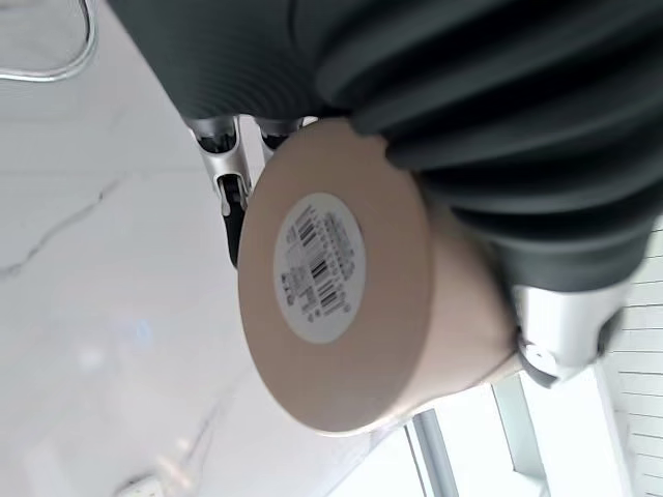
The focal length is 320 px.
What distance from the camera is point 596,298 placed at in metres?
0.07

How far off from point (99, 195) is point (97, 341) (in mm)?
263

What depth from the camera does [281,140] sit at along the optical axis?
119 millimetres

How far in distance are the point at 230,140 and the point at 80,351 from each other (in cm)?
61.4

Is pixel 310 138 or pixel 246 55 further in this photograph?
pixel 310 138

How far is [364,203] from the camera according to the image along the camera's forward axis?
0.255ft

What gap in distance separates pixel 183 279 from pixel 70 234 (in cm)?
19.7

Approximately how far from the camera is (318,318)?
0.09 metres

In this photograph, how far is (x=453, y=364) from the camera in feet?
0.24

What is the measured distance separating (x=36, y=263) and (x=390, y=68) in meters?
0.68

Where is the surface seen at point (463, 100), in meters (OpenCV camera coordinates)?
(0.020, -0.027, 0.053)

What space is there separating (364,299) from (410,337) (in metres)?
0.01

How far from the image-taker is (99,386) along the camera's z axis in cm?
55.7

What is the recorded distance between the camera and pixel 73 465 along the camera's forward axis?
1.700ft

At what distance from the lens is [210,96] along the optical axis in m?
0.08

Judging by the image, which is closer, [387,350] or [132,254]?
[387,350]

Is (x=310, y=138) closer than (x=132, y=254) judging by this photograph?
Yes

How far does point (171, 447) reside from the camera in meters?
0.61

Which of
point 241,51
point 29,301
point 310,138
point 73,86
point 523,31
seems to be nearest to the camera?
point 523,31

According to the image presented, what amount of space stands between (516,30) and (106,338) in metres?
0.70

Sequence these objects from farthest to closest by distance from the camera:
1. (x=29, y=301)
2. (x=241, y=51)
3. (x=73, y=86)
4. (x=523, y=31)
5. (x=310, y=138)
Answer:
1. (x=73, y=86)
2. (x=29, y=301)
3. (x=310, y=138)
4. (x=241, y=51)
5. (x=523, y=31)

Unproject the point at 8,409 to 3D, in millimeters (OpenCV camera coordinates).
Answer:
(-495, 214, 478)

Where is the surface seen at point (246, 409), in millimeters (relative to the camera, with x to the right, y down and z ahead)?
(-206, 316, 717)
